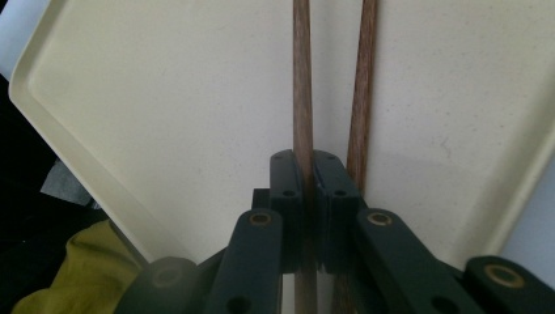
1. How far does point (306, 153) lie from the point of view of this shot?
97 millimetres
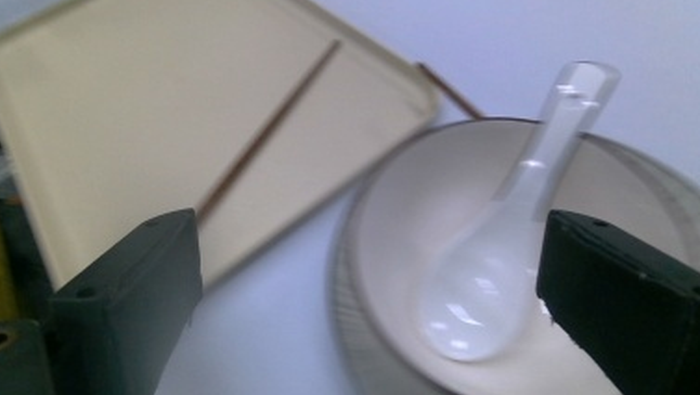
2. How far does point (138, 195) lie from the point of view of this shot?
267 millimetres
